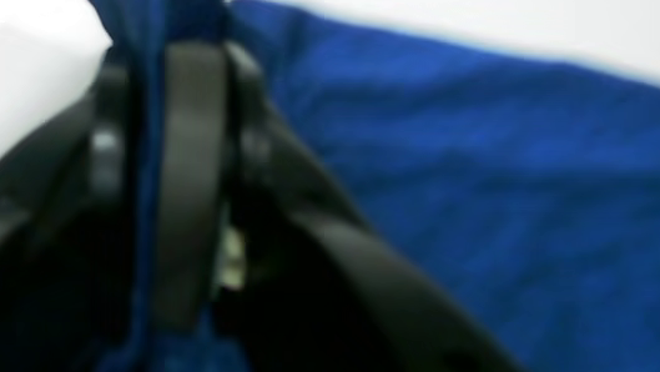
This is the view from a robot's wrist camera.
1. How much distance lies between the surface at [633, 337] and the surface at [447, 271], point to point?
55 millimeters.
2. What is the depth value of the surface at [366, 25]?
169 millimeters.
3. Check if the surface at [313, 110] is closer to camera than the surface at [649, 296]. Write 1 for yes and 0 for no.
1
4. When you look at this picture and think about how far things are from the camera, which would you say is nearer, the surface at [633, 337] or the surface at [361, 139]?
The surface at [361, 139].
